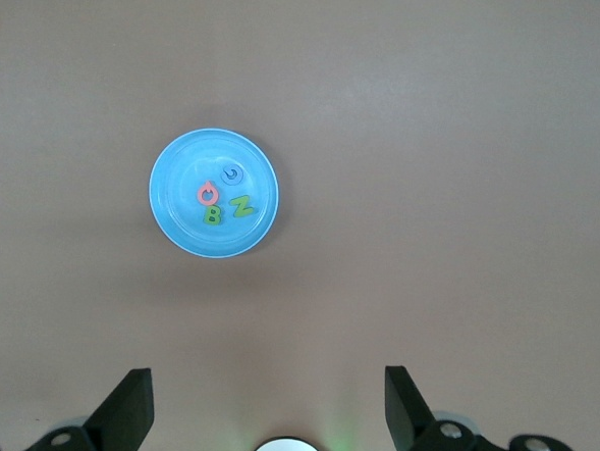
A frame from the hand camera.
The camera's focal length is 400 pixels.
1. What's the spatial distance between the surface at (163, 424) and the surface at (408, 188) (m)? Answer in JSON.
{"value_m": 0.600}
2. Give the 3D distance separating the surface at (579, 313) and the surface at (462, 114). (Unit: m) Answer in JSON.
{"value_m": 0.387}
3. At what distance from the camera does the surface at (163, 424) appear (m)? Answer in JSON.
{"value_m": 0.706}
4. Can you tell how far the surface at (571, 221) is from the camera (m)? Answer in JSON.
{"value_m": 0.625}
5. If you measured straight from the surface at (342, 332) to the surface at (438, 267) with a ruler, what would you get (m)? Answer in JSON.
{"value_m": 0.191}
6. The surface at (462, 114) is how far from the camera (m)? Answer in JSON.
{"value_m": 0.596}
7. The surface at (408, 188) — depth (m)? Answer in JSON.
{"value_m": 0.618}
